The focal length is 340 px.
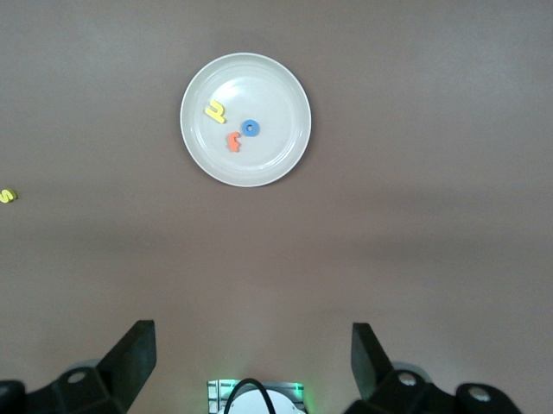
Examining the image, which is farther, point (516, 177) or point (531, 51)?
point (516, 177)

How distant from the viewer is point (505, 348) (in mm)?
645

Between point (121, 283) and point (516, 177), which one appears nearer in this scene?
point (516, 177)

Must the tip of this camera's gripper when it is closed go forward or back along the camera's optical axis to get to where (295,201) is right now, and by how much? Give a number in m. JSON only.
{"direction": "forward", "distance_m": 0.402}

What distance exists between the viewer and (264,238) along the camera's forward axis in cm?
58.6

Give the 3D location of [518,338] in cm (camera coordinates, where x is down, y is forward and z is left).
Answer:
(25.2, 63.9, -46.3)

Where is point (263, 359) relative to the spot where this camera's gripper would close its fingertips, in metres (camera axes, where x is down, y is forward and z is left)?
(0.240, 0.497, 0.020)

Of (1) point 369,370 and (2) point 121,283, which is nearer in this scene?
(1) point 369,370

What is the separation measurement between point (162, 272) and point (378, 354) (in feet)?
1.81

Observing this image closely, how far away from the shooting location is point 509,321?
62.7 centimetres

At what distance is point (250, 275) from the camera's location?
23.90 inches

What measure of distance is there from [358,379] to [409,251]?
495 millimetres

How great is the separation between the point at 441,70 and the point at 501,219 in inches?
10.84

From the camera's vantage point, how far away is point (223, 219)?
0.58 m

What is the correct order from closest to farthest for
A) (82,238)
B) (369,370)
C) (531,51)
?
(369,370) → (531,51) → (82,238)

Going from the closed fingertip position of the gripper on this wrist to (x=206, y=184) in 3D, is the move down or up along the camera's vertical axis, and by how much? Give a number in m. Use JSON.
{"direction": "up", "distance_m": 0.100}

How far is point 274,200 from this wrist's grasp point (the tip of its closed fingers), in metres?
0.41

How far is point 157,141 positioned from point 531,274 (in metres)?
0.69

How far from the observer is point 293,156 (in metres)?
0.53

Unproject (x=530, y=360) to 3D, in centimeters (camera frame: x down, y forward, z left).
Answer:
(29.9, 65.2, -49.5)

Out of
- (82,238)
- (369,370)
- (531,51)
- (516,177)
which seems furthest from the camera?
(82,238)

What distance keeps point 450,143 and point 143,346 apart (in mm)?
543

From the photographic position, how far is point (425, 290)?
0.61 m

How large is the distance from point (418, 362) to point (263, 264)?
37.2 centimetres

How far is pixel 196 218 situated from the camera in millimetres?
577

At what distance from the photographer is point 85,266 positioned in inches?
23.90

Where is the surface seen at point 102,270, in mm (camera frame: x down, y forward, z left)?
(114, 609, 323)
